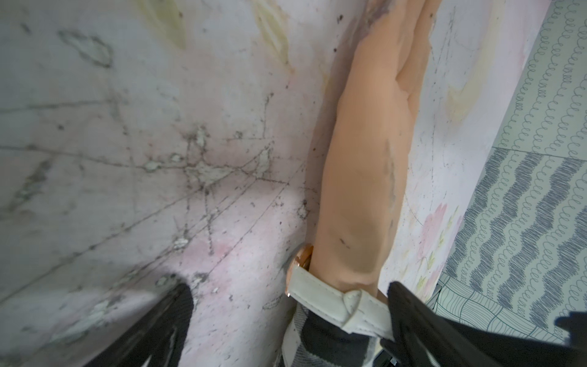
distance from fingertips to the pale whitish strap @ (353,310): 1.4 inches
